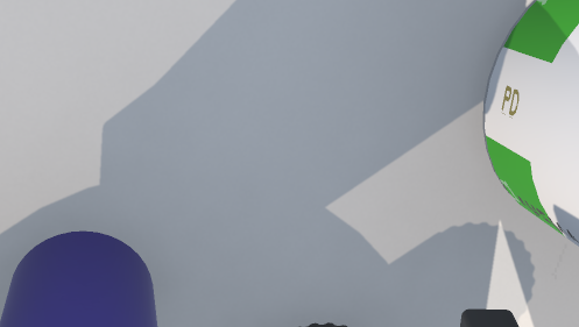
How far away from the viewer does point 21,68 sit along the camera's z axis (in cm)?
12.3

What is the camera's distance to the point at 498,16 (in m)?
0.140

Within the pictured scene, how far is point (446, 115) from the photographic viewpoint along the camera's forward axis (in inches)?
5.65

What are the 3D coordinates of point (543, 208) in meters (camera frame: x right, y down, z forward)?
(0.043, 0.008, 0.130)

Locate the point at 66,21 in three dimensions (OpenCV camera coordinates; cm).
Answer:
(-3.7, -2.4, 12.3)

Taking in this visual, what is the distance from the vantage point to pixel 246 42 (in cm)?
13.1

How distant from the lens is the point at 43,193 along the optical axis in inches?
5.15

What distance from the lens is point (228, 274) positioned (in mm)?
144

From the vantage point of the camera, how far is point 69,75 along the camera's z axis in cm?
12.5

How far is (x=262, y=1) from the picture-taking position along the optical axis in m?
0.129

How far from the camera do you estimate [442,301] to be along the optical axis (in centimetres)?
15.7
